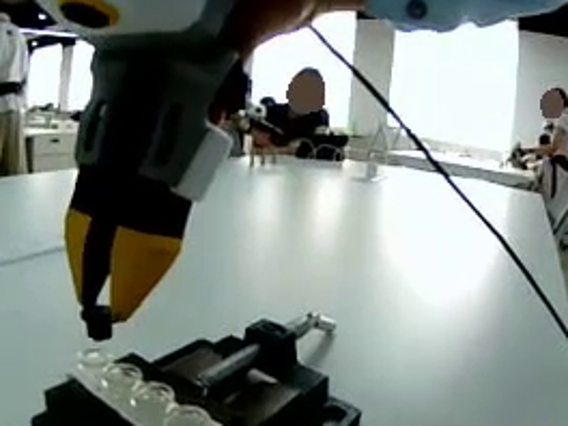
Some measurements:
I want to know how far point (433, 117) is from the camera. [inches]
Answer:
Close to 201.8in.
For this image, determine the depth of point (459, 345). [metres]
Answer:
The depth is 0.364m.
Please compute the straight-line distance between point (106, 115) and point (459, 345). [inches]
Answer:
About 13.0in apart.
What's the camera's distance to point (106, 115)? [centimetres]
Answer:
20.7cm or so.
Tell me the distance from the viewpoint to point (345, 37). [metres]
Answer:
I'd estimate 5.592m.
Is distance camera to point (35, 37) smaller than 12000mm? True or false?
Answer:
True.
